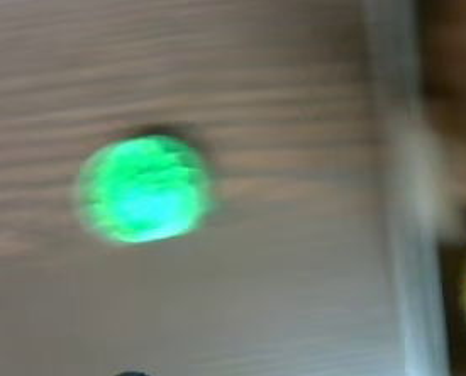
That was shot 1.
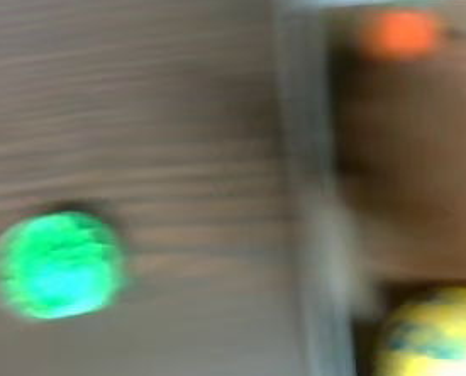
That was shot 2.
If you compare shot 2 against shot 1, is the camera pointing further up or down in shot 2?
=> up
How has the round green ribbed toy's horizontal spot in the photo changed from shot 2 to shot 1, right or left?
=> right
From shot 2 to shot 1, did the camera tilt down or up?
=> down
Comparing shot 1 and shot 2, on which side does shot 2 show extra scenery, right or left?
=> right
